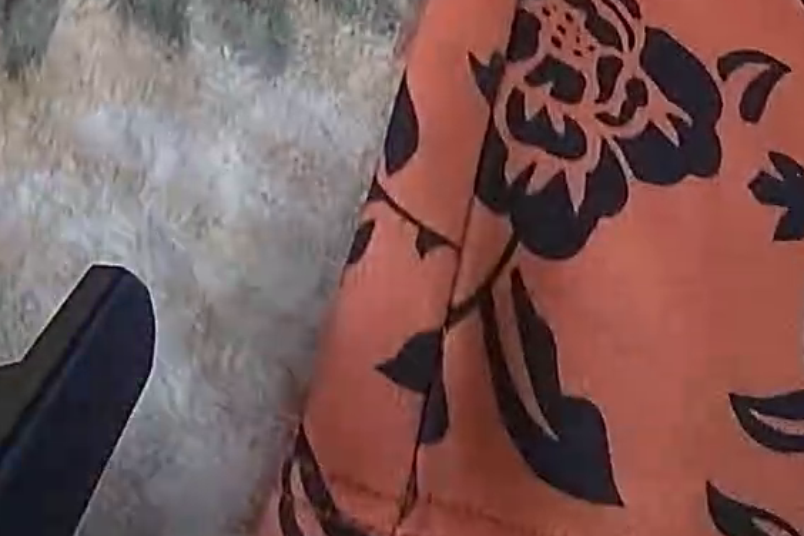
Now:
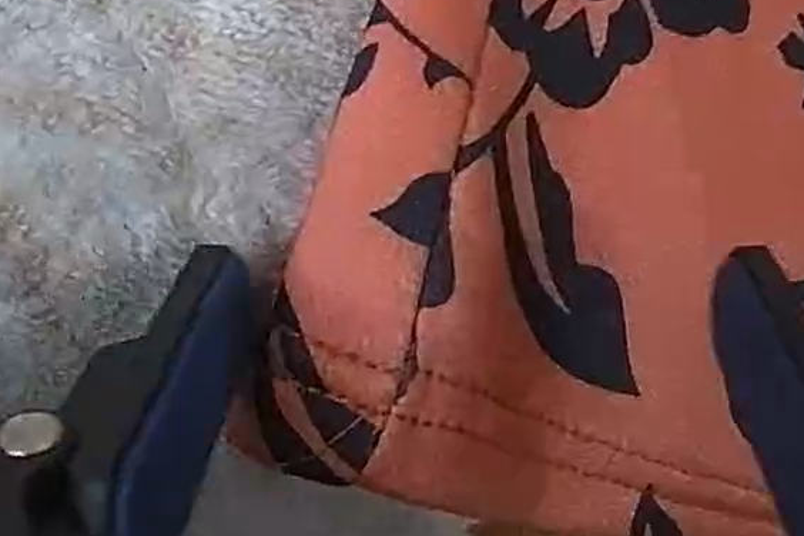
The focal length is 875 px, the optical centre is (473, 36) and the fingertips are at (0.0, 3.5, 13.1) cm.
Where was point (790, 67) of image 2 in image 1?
[761, 203]
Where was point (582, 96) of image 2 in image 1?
[562, 248]
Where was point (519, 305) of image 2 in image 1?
[509, 436]
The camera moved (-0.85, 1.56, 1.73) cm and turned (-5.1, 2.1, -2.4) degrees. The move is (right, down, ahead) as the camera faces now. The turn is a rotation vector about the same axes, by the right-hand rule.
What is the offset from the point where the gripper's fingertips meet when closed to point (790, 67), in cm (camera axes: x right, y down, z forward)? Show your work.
In image 1: (761, 203)
Lens distortion: noticeable, but triangulation still works here
With the camera's turn undone = (761, 203) rotated by (5.1, -2.1, 2.4) degrees = (717, 133)
Shift in x = 717 - 790 = -73 px
Pixels from centre = 717 - 473 = 244 px
Depth = (focal length * move right - pixels from centre * move ahead) / shift = (875 * (-0.85) - 244 * 1.73) / (-73) = (-743.75 - 422.12) / (-73) = -1165.87 / (-73) = 16.0 cm
Right of the camera ~ 6.1 cm
Down from the camera ~ 0.6 cm
From the fingertips = (right, down, depth) - fingertips = (6.1, 0.6, 16.0) - (0.0, 3.5, 13.1) = (6.1, -2.9, 2.9) cm
Between the fingers? no
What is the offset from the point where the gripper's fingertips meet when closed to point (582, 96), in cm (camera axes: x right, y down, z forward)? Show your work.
In image 1: (562, 248)
Lens distortion: too large to triangulate
Depth by eye ~ 14.2 cm
Right of the camera = (x - centre x) * depth / focal length = (582 - 473) * 14.2 / 875 = 1.8 cm
Down from the camera = (y - centre y) * depth / focal length = (96 - 36) * 14.2 / 875 = 1.0 cm
From the fingertips = (right, down, depth) - fingertips = (1.8, 1.0, 14.2) - (0.0, 3.5, 13.1) = (1.8, -2.5, 1.1) cm
Between the fingers? no
